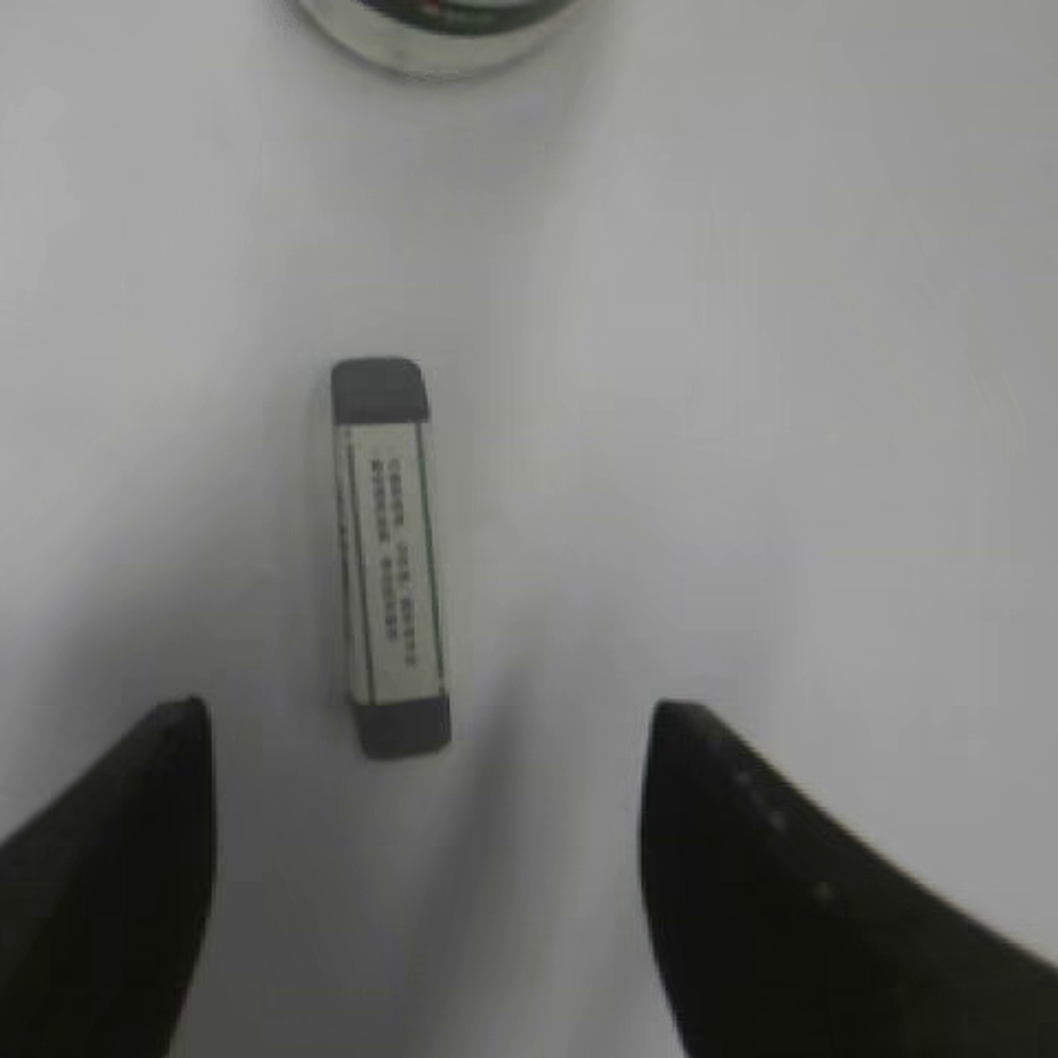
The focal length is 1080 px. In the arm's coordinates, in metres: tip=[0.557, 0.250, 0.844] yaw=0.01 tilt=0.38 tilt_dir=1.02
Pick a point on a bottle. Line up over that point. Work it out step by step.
Bottle: at (426, 38)
Spot straight below the gripper: (346, 670)
Offset right in the picture ≈ 0.012 m
Offset up in the picture ≈ 0.100 m
Picture right, in the arm's axes = (cos(yaw), sin(yaw)) = (cos(0.01), sin(0.01)) = (1.000, 0.010)
Picture up, in the arm's axes = (-sin(yaw), cos(yaw)) = (-0.010, 1.000)
Move = offset right * picture right + offset up * picture up = 0.012 * (1.000, 0.010) + 0.100 * (-0.010, 1.000) = (0.011, 0.100) m
Goal = tip + move = (0.557, 0.250) + (0.011, 0.100) = (0.568, 0.350) m
Length of the move = sqrt(0.011^2 + 0.100^2) = 0.101 m
Lined up before the move (within 0.02 m)? 0.101 >= 0.02, so no
